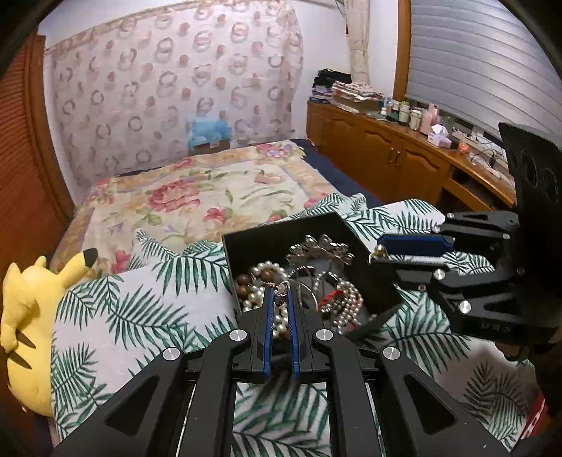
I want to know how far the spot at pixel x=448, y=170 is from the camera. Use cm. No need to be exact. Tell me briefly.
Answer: Estimated at 87 cm.
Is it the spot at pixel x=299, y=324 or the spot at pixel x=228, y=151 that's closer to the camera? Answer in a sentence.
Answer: The nearer one is the spot at pixel x=299, y=324.
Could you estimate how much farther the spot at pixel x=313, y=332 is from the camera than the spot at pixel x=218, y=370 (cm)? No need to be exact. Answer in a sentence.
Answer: The spot at pixel x=313, y=332 is 2 cm farther back.
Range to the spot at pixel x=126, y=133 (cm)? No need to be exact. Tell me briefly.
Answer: 132 cm or so.
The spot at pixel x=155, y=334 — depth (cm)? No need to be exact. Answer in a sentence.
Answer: I'd estimate 18 cm.
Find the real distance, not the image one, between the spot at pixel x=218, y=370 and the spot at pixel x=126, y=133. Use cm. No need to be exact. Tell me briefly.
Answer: 203 cm
